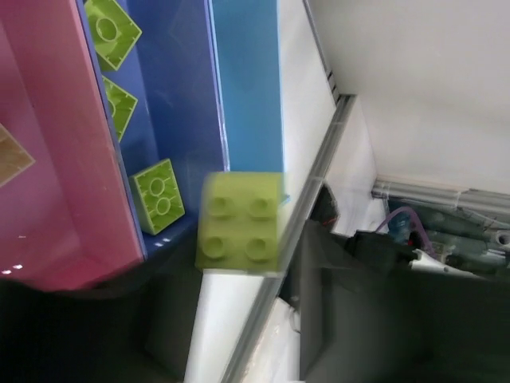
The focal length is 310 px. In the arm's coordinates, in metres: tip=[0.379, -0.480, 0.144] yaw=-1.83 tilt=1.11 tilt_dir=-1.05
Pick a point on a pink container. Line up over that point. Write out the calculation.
Pink container: at (68, 233)
Spot straight below the gripper: (109, 198)
Gap right in the picture ≈ -0.028 m
Gap up in the picture ≈ -0.018 m
Picture right, in the arm's axes = (cos(yaw), sin(yaw)) = (cos(-1.83), sin(-1.83)) = (-0.256, -0.967)
Picture up, in the arm's axes = (-sin(yaw), cos(yaw)) = (0.967, -0.256)
Move = gap right * picture right + gap up * picture up = -0.028 * (-0.256, -0.967) + (-0.018) * (0.967, -0.256) = (-0.010, 0.032) m
Target = tip + move = (0.379, -0.480) + (-0.010, 0.032) = (0.369, -0.448) m
Length of the move = sqrt((-0.010)^2 + 0.032^2) = 0.034 m
Lined up to begin with (within 0.02 m)? 0.034 >= 0.02, so no
